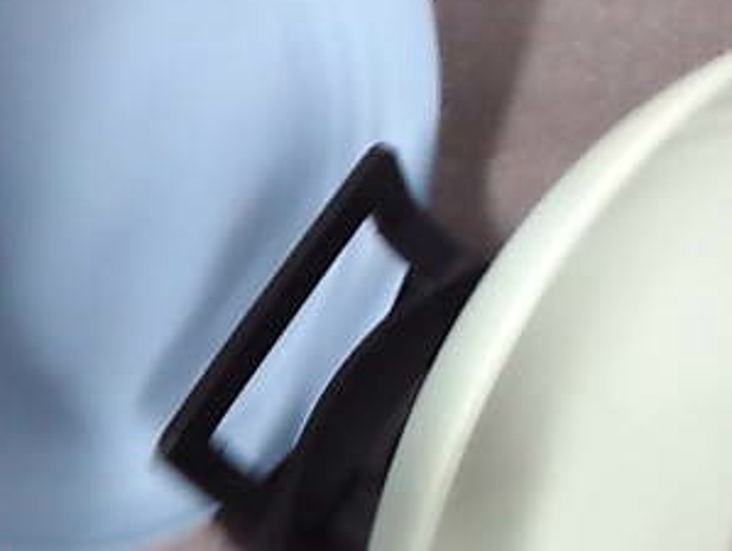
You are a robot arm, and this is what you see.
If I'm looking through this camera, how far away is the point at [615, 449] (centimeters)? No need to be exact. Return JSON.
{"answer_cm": 22}
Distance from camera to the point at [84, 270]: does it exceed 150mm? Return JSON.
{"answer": true}
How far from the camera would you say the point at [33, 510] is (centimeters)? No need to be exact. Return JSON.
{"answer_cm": 29}
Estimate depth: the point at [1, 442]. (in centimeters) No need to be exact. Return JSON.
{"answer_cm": 28}
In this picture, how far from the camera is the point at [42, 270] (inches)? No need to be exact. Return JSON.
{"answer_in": 11}
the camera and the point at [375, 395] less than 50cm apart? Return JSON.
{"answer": true}
